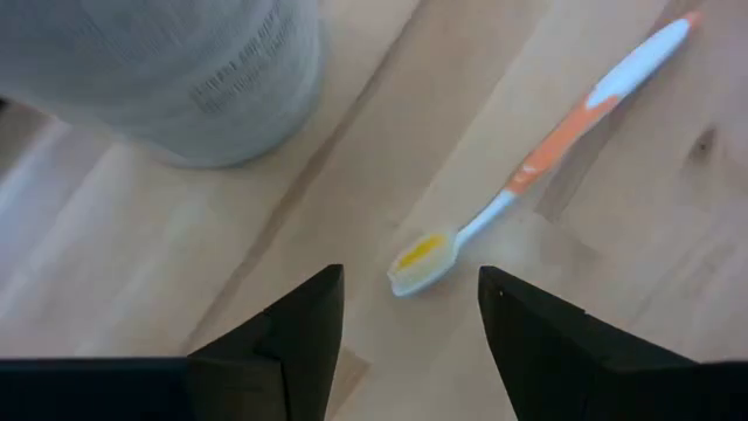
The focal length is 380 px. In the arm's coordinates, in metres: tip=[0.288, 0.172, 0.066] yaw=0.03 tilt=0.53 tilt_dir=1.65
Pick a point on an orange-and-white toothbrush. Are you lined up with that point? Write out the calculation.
Orange-and-white toothbrush: at (549, 147)
Going straight down, the gripper lands at: (405, 281)
Gap right in the picture: about 0.065 m
Gap up in the picture: about 0.057 m
Picture right, in the arm's axes = (cos(yaw), sin(yaw)) = (cos(0.03), sin(0.03)) = (1.000, 0.030)
Picture up, in the arm's axes = (-sin(yaw), cos(yaw)) = (-0.030, 1.000)
Move = gap right * picture right + gap up * picture up = 0.065 * (1.000, 0.030) + 0.057 * (-0.030, 1.000) = (0.063, 0.059) m
Target = tip + move = (0.288, 0.172) + (0.063, 0.059) = (0.351, 0.231) m
Distance to move = sqrt(0.063^2 + 0.059^2) = 0.086 m
Lined up (within 0.02 m)? 0.086 >= 0.02, so no
